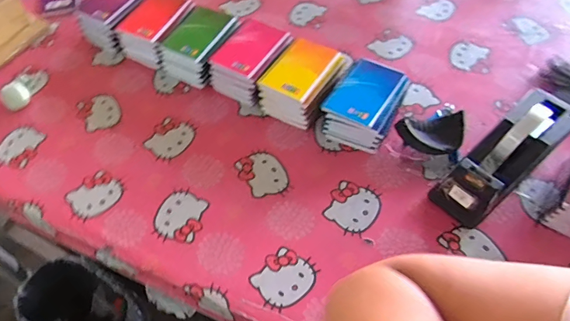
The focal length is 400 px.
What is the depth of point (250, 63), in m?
0.69
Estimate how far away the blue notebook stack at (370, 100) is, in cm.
65.6
